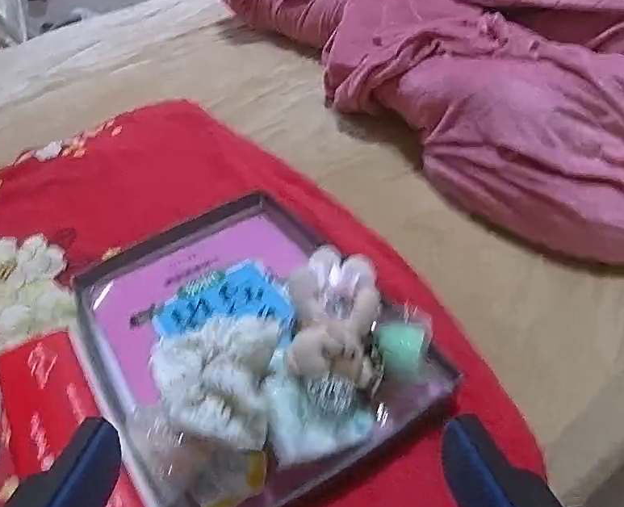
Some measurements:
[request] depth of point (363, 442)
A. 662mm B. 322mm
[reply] B
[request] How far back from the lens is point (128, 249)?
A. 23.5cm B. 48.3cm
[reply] B
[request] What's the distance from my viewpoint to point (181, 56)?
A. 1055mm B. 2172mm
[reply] A
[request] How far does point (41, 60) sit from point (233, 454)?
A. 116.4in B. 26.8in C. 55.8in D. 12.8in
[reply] C
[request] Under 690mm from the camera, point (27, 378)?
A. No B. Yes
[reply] B
